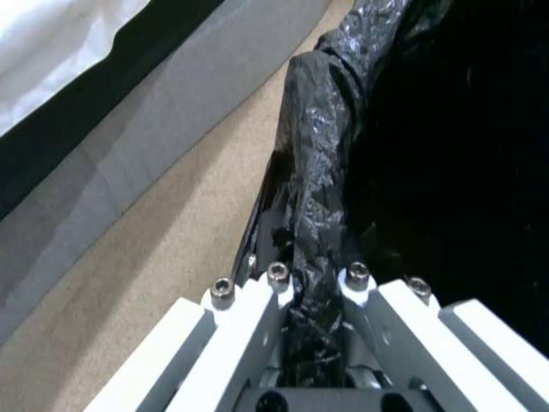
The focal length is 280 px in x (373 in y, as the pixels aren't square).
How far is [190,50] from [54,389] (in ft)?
1.578

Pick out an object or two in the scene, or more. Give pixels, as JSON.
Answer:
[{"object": "trash bin", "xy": [326, 150]}]

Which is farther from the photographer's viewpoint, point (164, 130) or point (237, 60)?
point (237, 60)

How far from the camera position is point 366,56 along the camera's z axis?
0.431ft

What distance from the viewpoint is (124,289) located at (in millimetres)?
487

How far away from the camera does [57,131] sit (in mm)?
358

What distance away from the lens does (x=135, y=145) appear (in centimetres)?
52.4

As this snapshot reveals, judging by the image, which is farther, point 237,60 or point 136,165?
point 237,60

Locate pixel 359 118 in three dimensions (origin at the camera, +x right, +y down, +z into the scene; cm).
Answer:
(4.0, -3.0, 12.9)

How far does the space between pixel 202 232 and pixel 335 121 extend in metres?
0.457

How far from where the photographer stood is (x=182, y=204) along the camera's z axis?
0.574 metres

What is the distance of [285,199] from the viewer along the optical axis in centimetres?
12.3

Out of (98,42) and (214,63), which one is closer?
(98,42)

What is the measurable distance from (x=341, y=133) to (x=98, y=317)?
0.503 metres

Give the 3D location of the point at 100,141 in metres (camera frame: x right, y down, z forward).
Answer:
(-0.294, -0.081, 0.464)

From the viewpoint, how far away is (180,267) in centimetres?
50.3

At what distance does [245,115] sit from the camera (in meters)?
0.698

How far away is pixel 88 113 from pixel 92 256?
0.748ft
